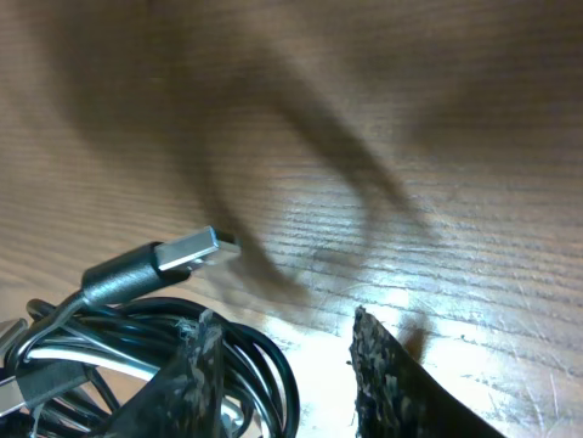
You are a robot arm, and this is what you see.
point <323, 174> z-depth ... 16.8 cm
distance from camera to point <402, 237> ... 16.0 cm
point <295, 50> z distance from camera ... 16.4 cm
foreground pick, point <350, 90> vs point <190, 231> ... point <350, 90>
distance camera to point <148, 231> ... 21.3 cm
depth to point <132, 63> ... 19.7 cm
